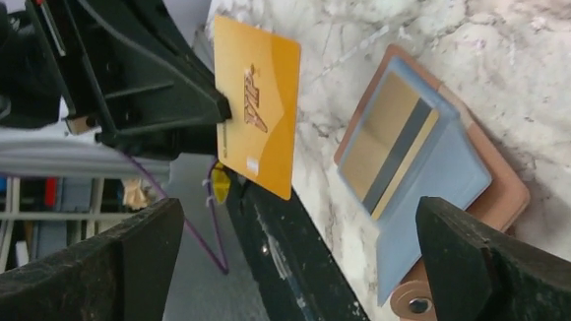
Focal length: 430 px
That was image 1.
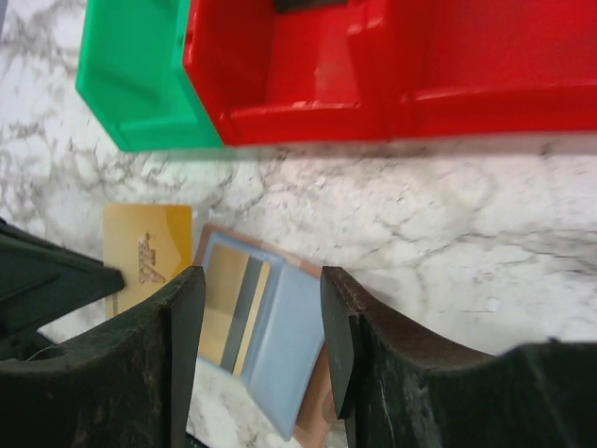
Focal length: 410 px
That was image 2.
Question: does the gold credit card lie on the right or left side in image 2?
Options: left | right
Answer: left

